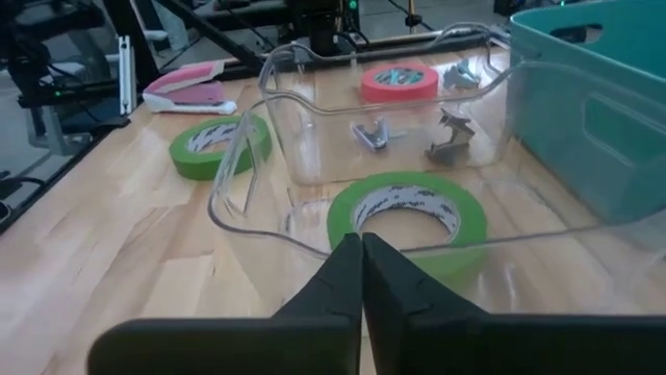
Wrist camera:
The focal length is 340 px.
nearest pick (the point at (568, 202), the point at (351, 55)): point at (568, 202)
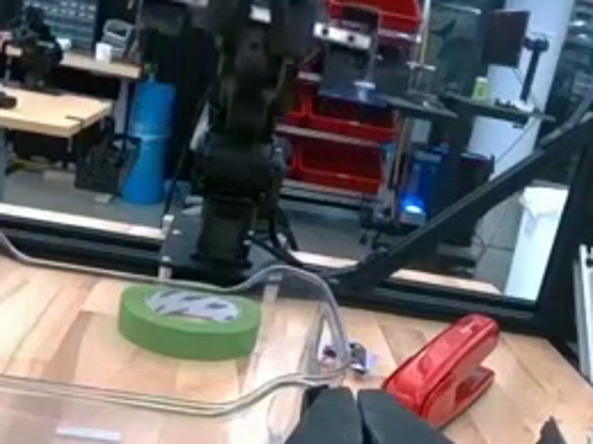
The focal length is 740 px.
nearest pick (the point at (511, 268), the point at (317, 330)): point at (317, 330)
